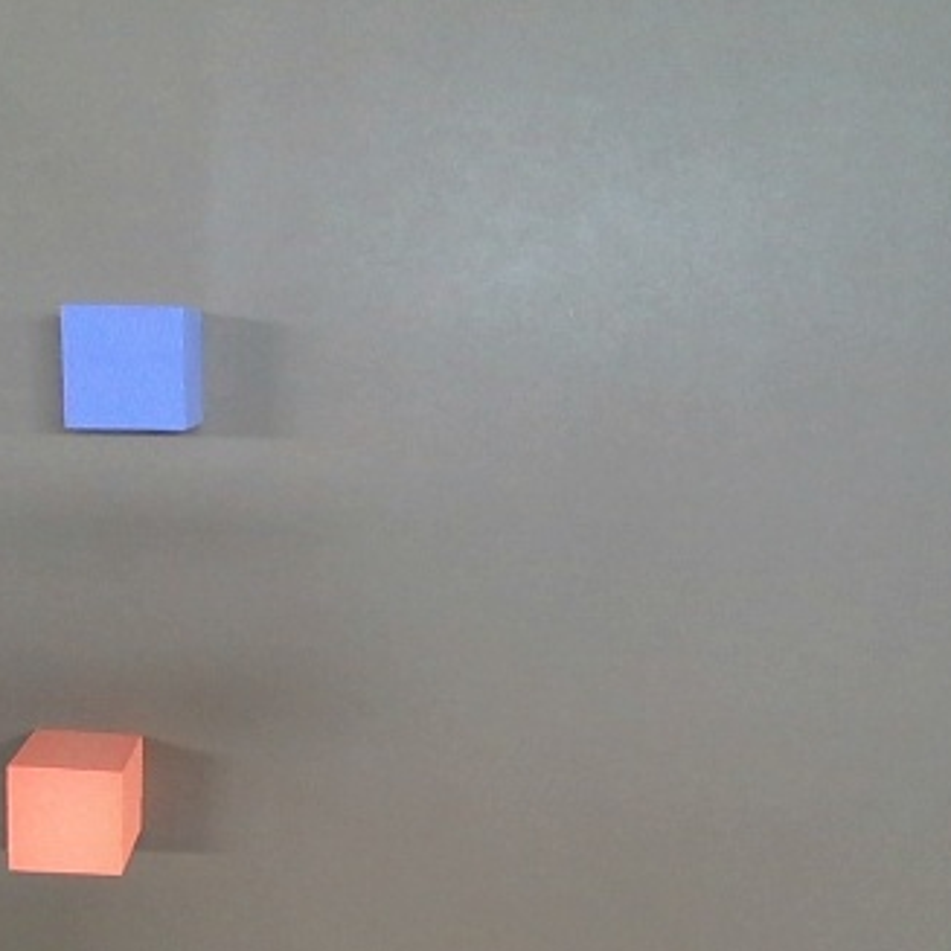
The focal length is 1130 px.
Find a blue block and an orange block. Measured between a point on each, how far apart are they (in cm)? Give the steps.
Blue block: pixel (129, 356), depth ≈ 55.0 cm
Orange block: pixel (77, 783), depth ≈ 60.5 cm
Difference in the image plane ≈ 22.2 cm
Depth difference = 60.5 - 55.0 = 5.5 cm
Straight-line distance = sqrt(difference in the image plane^2 + depth difference^2) = sqrt(22.2^2 + 5.5^2) = 22.9 cm
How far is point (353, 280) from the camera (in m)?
0.60
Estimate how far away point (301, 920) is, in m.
0.69
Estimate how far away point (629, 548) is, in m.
0.64
